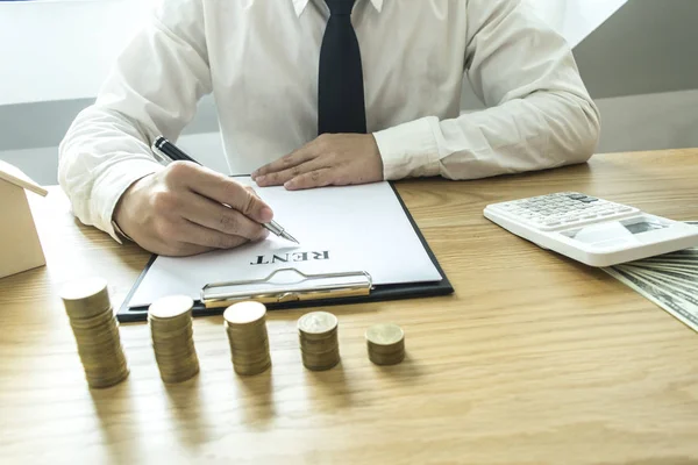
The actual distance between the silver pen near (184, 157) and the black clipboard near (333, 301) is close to 22.9 cm.
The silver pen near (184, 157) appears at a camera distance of 64.9 cm.
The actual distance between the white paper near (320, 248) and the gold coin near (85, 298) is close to 19.4 cm.
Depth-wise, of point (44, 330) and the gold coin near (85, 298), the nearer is the gold coin near (85, 298).
